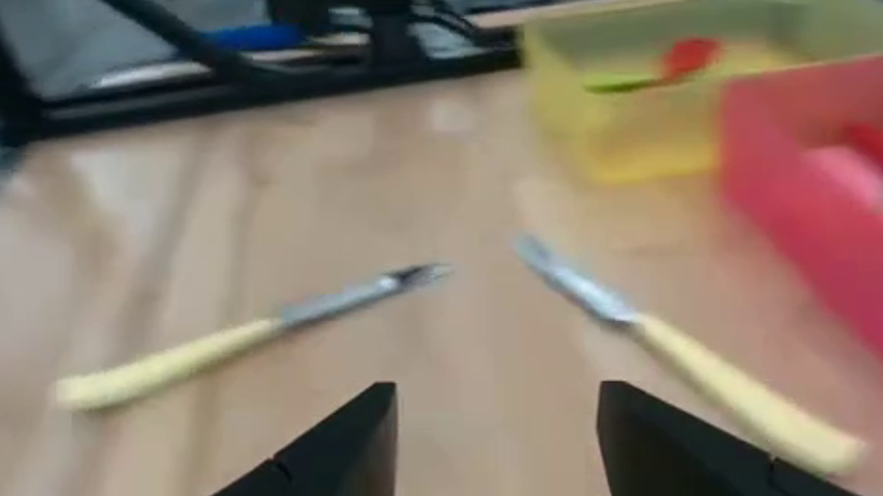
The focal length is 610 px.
Q1. Do the fingers need to come up or go down in the wrist cam's view to aim at the cream-handled knife located at (800, 438)?
A1. down

Q2. Does the end effector have to travel left to line up with the cream-handled knife located at (800, 438)? Reply YES or NO.
A2. NO.

Q3. Looking down the gripper's axis, how far ahead of the tips is the cream-handled knife located at (800, 438) in centimeters?
A3. 11.3

